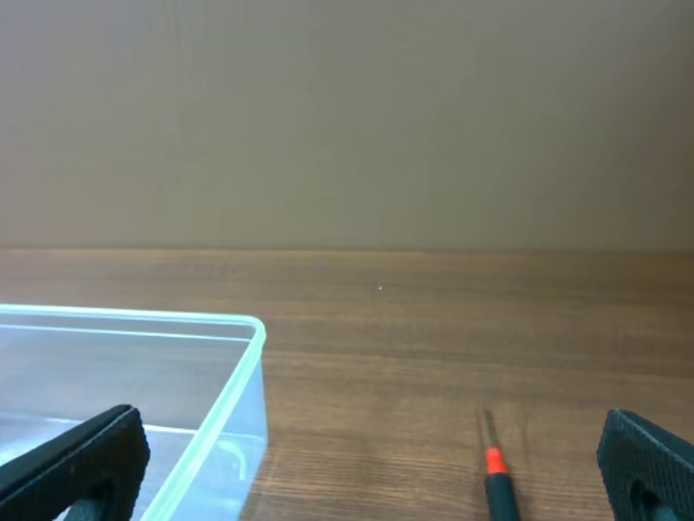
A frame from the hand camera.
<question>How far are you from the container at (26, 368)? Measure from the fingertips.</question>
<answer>about 38.7 centimeters</answer>
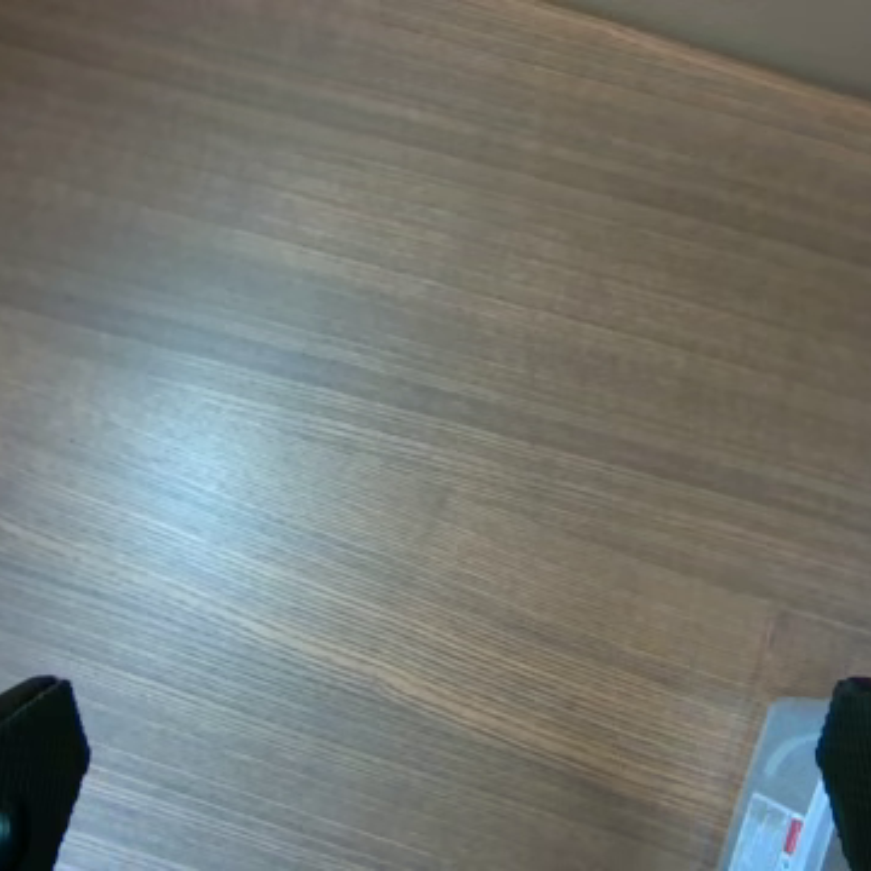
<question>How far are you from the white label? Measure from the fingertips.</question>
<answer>about 31.5 centimeters</answer>
